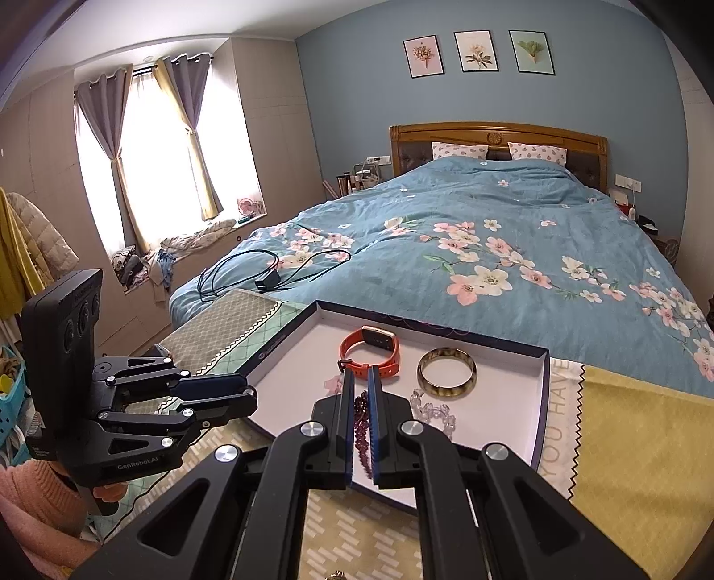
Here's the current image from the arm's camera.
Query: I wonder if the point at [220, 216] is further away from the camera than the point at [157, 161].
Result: yep
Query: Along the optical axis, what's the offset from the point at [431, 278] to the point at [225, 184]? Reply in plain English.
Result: 1.67 metres.
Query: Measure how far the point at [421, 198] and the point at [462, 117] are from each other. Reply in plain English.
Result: Roughly 1.37 metres in a straight line.
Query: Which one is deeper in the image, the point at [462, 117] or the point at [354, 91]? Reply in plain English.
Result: The point at [354, 91] is farther.
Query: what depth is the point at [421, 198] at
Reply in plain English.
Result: It's about 1.01 metres away.
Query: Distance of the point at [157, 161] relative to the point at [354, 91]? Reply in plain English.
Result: I get 1.89 metres.
